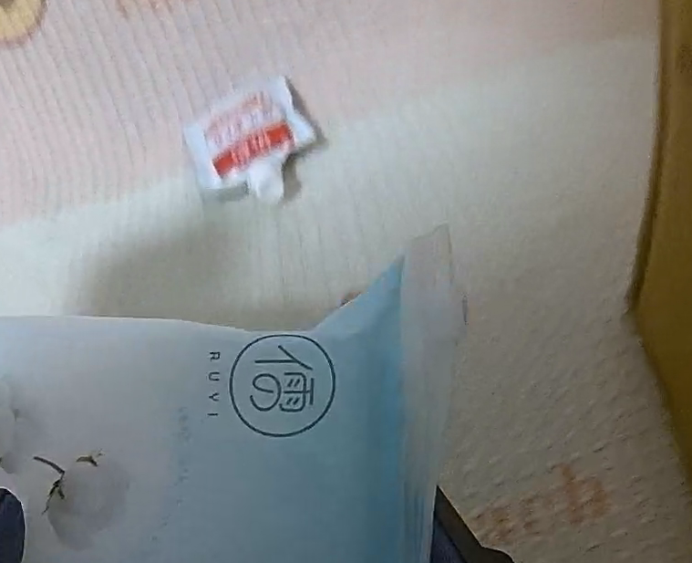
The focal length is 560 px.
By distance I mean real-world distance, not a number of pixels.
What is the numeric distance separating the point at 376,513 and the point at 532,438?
0.341 feet

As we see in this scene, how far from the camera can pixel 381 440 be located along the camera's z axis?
10.1cm

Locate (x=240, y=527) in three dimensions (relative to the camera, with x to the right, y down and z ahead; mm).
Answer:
(-18, 45, 95)

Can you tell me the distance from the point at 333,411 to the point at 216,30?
0.29 meters

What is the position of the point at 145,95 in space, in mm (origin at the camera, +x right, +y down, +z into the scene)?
(-123, -123, 333)

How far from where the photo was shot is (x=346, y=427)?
0.10m

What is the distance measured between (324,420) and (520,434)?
10.8 centimetres

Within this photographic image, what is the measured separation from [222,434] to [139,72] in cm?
30.2

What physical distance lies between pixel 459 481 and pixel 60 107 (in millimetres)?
333

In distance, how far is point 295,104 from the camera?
314mm

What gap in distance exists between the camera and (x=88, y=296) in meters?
0.28

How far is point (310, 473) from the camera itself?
9.8 cm

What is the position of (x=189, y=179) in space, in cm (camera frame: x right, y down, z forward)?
(-8.7, -5.9, 30.8)

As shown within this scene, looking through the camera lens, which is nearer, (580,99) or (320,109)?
(580,99)

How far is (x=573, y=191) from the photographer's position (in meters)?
0.24

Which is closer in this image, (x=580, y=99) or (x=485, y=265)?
(x=485, y=265)

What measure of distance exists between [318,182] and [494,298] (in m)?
0.11

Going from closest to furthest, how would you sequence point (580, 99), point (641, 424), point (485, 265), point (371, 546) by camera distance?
point (371, 546) → point (641, 424) → point (485, 265) → point (580, 99)

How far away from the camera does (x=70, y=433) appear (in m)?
0.10

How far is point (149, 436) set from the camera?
0.10 meters

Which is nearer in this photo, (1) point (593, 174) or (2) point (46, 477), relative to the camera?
(2) point (46, 477)

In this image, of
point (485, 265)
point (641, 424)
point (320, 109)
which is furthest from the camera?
point (320, 109)

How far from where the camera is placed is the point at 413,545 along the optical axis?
0.304 ft
